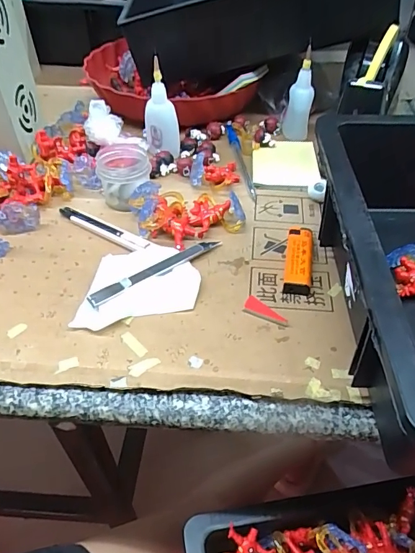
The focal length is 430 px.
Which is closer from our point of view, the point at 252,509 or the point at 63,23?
the point at 252,509

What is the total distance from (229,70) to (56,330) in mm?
423

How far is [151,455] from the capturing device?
49.73 inches

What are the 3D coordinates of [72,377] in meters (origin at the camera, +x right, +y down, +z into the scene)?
(-0.097, 0.073, 0.307)

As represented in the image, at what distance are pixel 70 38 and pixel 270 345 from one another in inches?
27.45

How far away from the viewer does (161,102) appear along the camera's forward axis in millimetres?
504

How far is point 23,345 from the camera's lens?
0.33 metres

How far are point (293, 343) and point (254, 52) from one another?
0.42 meters

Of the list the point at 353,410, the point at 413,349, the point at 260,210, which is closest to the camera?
the point at 413,349

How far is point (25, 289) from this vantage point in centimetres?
37.4

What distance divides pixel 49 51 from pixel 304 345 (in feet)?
2.42

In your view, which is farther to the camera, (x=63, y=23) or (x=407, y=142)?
(x=63, y=23)

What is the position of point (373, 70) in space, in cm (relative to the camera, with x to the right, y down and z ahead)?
(18.4, -22.6, 48.7)

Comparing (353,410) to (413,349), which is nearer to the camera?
(413,349)

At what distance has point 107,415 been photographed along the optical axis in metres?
0.30

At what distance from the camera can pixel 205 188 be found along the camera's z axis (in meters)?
0.49

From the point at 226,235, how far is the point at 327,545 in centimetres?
30.0

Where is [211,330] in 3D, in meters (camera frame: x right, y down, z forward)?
(0.003, 0.043, 0.335)

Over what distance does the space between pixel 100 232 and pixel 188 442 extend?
3.275ft

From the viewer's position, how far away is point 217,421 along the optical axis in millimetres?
291

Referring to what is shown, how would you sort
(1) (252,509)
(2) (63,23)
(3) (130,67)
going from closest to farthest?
(1) (252,509) < (3) (130,67) < (2) (63,23)

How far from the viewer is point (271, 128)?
58.4 centimetres

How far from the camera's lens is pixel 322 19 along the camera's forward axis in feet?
1.70
